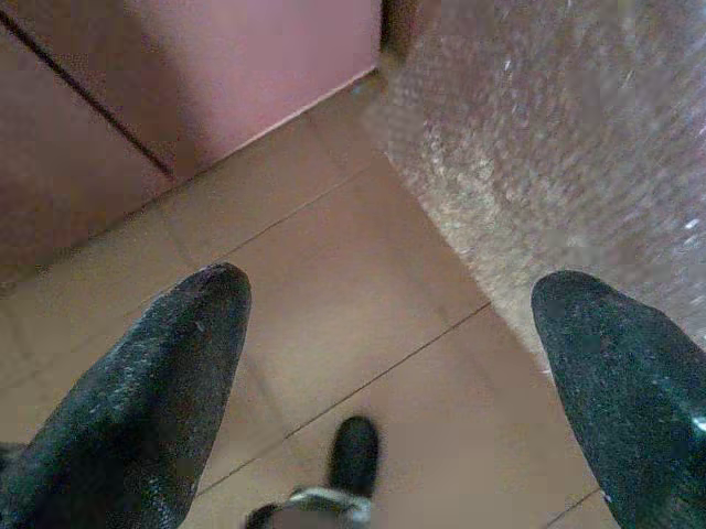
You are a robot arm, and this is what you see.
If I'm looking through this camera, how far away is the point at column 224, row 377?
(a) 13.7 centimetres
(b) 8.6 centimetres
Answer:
(b) 8.6 centimetres
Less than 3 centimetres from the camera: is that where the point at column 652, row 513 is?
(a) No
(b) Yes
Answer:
(a) No
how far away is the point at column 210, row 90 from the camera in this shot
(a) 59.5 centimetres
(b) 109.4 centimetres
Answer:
(a) 59.5 centimetres
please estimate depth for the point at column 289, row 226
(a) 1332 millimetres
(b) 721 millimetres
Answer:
(b) 721 millimetres
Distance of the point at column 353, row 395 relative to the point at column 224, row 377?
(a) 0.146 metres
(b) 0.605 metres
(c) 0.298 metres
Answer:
(b) 0.605 metres
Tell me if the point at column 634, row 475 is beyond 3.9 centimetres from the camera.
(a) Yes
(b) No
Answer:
(a) Yes
